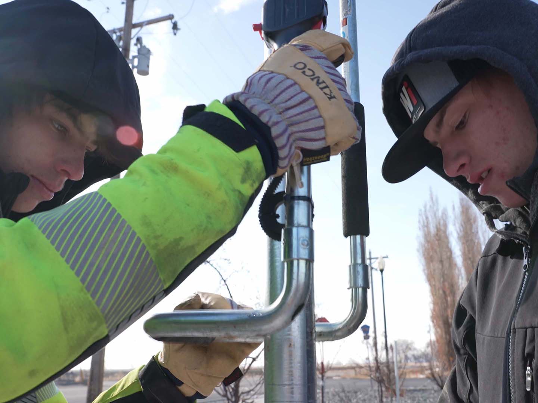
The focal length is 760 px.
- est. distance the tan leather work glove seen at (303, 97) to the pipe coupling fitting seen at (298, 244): 19 cm
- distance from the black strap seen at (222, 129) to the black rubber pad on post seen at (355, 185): 39 cm
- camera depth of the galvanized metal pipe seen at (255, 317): 94 cm
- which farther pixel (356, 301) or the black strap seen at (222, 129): pixel (356, 301)
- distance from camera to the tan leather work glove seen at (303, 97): 97 cm
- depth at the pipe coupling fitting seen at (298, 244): 97 cm
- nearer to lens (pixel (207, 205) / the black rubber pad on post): pixel (207, 205)
